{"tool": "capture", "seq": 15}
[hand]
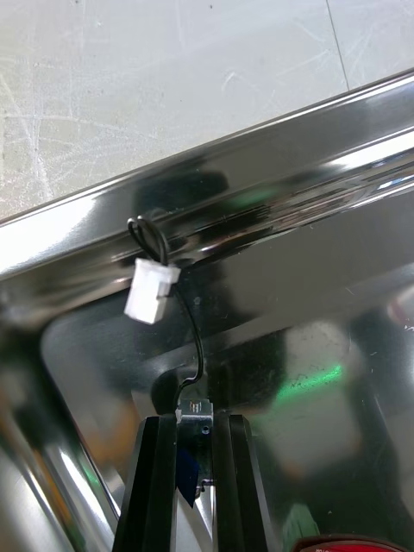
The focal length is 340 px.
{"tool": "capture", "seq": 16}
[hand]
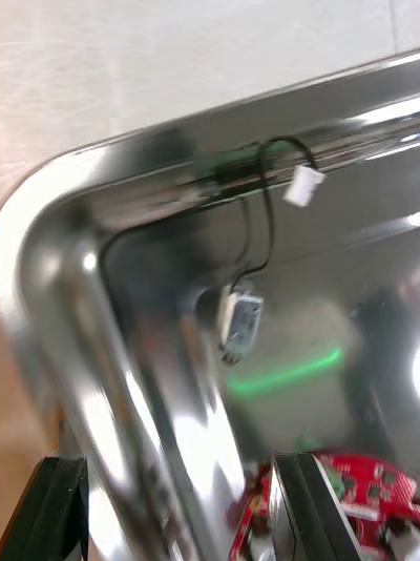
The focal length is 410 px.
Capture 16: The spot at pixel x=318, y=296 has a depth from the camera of 6.4 inches.
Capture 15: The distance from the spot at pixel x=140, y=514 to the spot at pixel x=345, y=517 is 3.8 inches.
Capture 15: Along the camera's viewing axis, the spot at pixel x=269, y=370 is 4.5 inches out.
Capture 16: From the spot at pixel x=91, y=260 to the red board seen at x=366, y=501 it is 6.2 inches.
